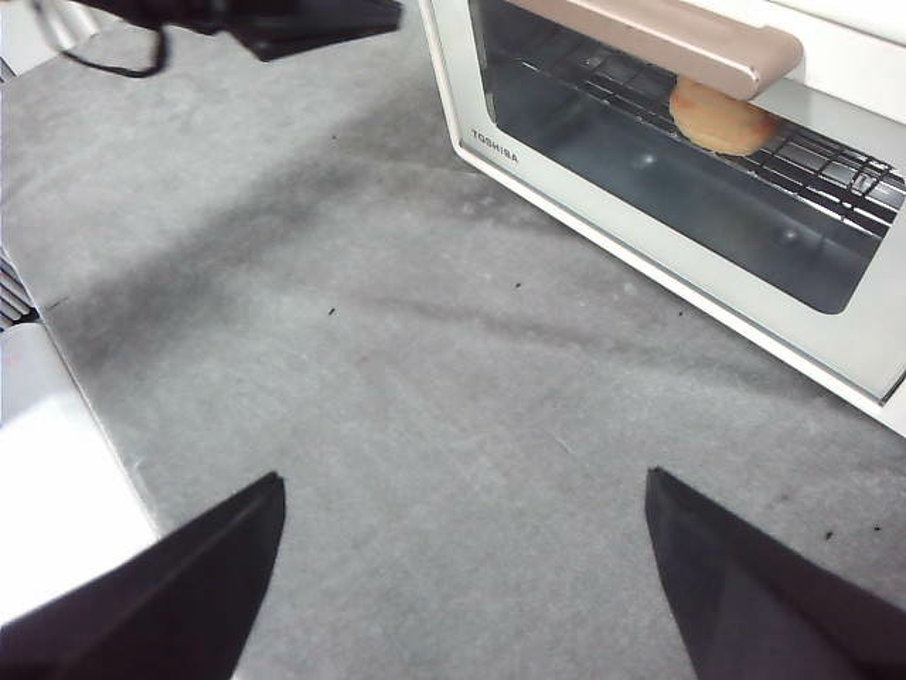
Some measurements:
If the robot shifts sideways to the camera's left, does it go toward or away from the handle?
Away from
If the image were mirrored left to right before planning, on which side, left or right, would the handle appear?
Left
